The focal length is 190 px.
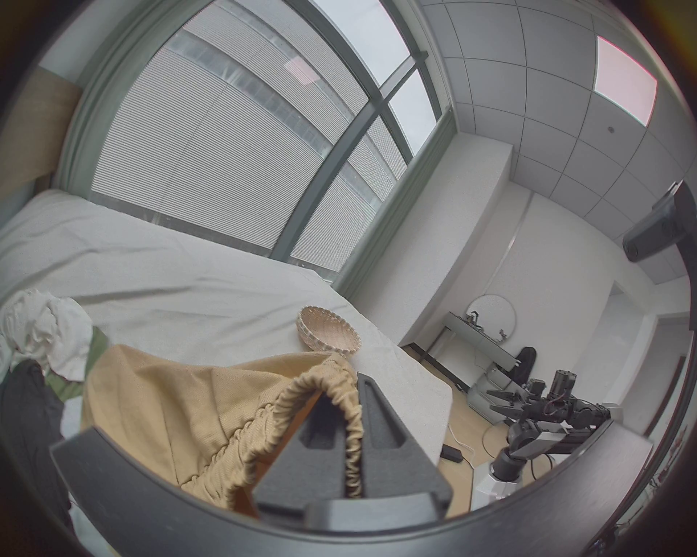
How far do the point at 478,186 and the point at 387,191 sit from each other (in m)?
1.079

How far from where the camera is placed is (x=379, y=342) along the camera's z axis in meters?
1.075

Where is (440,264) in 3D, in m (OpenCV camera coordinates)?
(0.979, -0.151, 1.864)

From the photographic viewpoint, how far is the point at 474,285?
2.233 meters

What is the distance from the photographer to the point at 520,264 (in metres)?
1.946

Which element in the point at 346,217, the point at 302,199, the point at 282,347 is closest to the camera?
the point at 282,347

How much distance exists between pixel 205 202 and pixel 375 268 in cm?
179.4

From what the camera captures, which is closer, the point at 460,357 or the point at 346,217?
the point at 346,217

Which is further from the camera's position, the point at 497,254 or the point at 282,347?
the point at 497,254

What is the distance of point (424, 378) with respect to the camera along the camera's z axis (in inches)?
36.44

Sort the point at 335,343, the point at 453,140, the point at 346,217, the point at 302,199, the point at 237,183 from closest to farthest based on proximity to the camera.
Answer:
the point at 335,343
the point at 237,183
the point at 302,199
the point at 346,217
the point at 453,140

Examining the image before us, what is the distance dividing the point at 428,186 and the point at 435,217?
439 mm

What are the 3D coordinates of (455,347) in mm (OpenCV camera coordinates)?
(1462, 933, 2238)

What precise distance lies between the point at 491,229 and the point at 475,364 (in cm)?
184.6

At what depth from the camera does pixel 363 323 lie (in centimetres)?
123.8

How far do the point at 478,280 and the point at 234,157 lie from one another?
286.6cm

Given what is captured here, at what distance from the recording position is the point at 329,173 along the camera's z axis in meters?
1.314

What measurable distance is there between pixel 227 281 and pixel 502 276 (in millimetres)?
2890

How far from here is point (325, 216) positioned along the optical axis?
1544 millimetres

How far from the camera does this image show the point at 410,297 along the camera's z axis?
196.7 cm

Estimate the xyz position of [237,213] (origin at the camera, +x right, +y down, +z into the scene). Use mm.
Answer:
(-741, -438, 1124)

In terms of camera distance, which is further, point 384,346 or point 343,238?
point 343,238

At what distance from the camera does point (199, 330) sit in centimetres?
41.3
